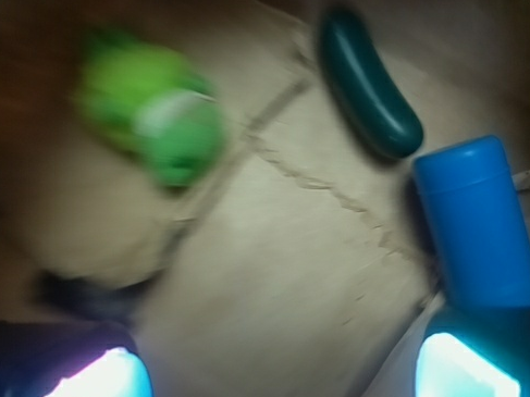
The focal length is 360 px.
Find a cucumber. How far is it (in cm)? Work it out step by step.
Location: (368, 83)
Opposite edges: (323, 16), (404, 158)
Size in the image = sqrt((404 - 323)**2 + (158 - 16)**2) = 163 px
True size ~ 7.2 cm
Distance = focal length * true size / size in the image = 360 * 7.2 / 163 = 15.9 cm
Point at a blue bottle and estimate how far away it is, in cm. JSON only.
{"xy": [477, 224], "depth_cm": 12.5}
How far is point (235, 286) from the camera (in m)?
0.16
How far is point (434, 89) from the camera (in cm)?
16.5
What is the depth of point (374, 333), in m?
0.16
